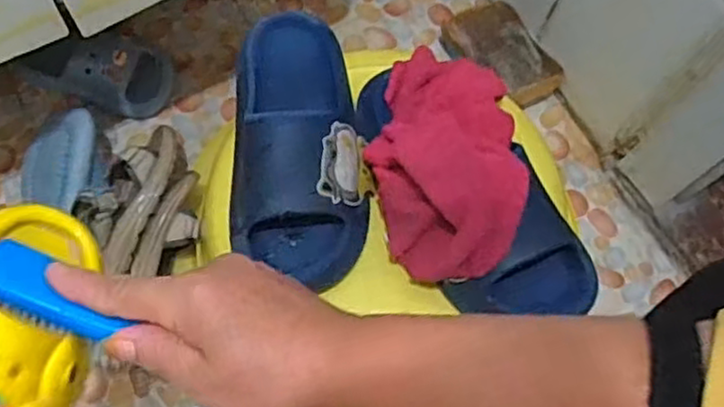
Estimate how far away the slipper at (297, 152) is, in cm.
62.9
